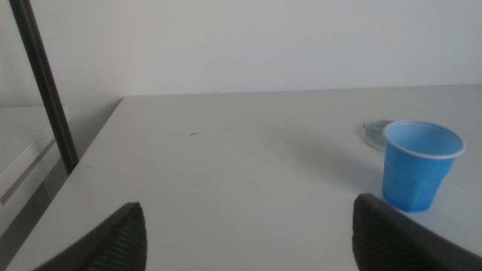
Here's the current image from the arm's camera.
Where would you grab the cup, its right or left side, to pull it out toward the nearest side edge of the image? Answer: Right
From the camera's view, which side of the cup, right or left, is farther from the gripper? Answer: Right
